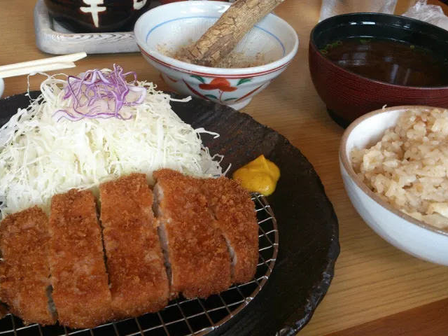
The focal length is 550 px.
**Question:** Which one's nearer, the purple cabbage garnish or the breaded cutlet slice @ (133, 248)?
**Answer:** breaded cutlet slice

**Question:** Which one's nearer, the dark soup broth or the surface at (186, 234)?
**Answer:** surface at (186, 234)

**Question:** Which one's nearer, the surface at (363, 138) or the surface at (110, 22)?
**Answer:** surface at (363, 138)

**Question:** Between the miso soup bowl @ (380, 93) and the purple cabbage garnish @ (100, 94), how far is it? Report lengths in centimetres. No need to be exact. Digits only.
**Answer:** 17

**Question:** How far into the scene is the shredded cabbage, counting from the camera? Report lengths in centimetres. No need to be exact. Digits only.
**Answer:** 33

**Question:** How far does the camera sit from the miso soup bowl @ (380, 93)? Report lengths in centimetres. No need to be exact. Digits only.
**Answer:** 33

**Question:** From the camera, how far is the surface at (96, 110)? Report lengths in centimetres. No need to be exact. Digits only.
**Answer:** 34

